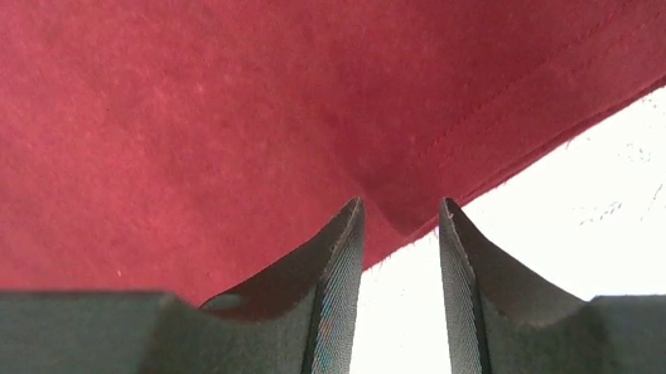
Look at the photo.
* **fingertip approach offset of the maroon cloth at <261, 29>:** 0.043m
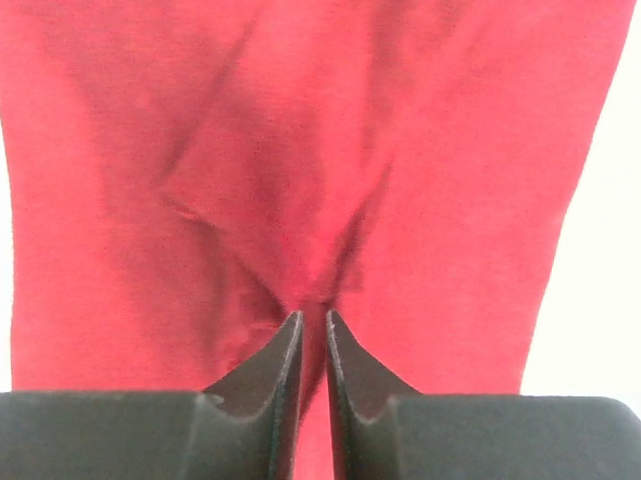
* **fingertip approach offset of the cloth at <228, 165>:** 0.057m
